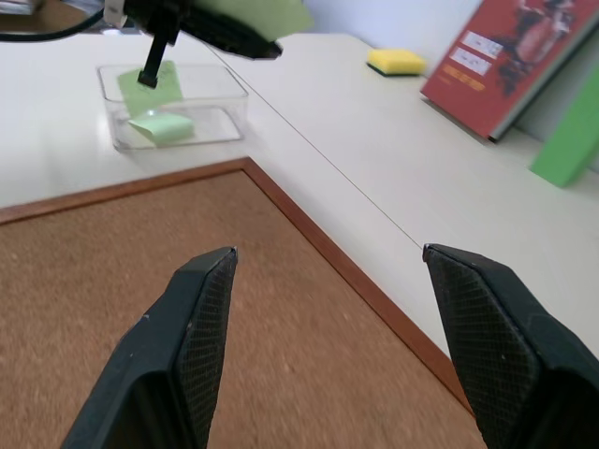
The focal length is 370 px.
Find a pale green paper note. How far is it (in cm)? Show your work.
Location: (163, 128)
Opposite edges: (140, 133), (192, 122)
Size in the image = sqrt((192 - 140)^2 + (133 - 122)^2) = 53 px
Actual size: about 5.5 cm
Distance = focal length * actual size / size in the image = 370 * 5.5 / 53 = 38.4 cm
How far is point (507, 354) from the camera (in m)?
0.064
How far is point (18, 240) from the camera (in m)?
0.252
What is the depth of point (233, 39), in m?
0.256
